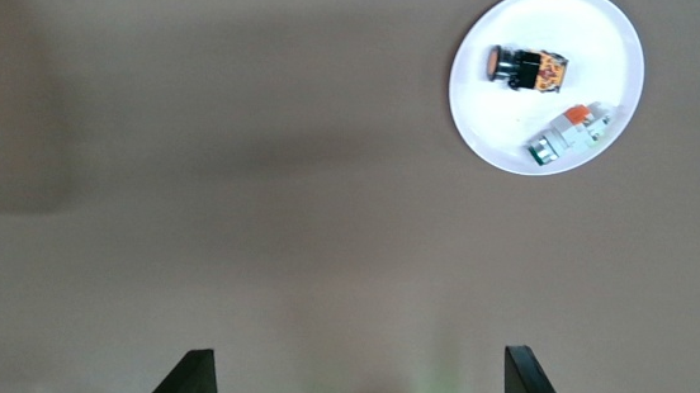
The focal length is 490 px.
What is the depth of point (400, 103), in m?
0.496
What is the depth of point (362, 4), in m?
0.457
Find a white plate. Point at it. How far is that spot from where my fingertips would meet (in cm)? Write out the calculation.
Where the fingertips would meet: at (359, 356), depth ≈ 16.4 cm
White plate: at (568, 20), depth ≈ 45.8 cm
Forward = object depth − fingertip depth = 45.8 − 16.4 = 29.4 cm
Right of the fingertips ≈ 17.6 cm
Down from the fingertips ≈ -20.7 cm
Straight-line distance = √(forward² + right² + down²) = √(29.4² + 17.6² + (-20.7)²) = 40.0 cm
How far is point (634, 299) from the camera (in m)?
0.596
